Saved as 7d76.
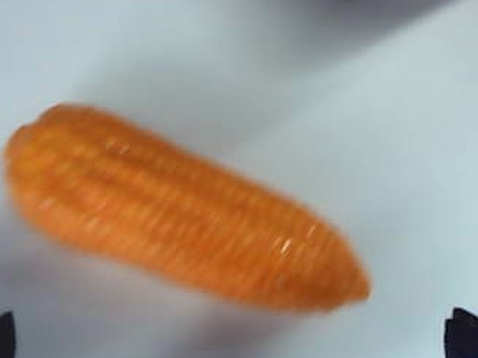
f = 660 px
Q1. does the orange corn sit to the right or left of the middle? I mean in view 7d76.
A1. Left.

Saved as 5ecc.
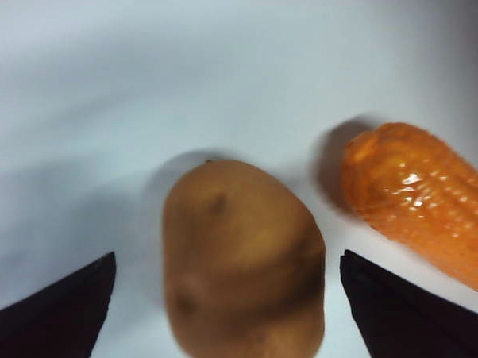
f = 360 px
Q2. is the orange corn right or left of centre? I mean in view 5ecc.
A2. Right.

